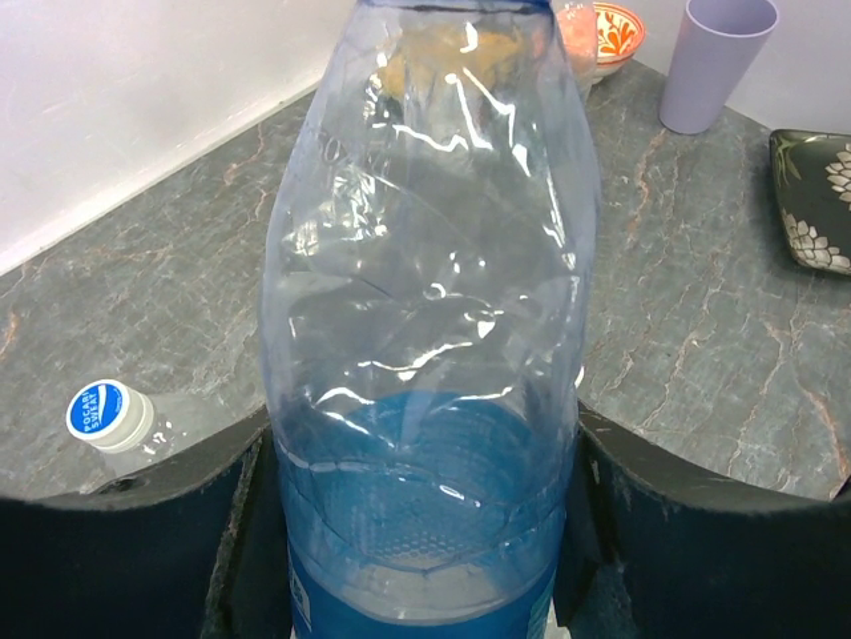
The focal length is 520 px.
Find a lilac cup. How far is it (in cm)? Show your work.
Pixel: (718, 60)
Edges: (673, 53), (745, 72)
Apparent span = sqrt((745 - 673)^2 + (72 - 53)^2) = 74 px
Physical span: about 7.4 cm
Distance = focal length * physical span / apparent span = 520 * 7.4 / 74 = 52.0 cm
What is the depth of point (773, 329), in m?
0.47
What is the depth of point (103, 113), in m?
0.55
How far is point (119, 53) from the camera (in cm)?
52.8
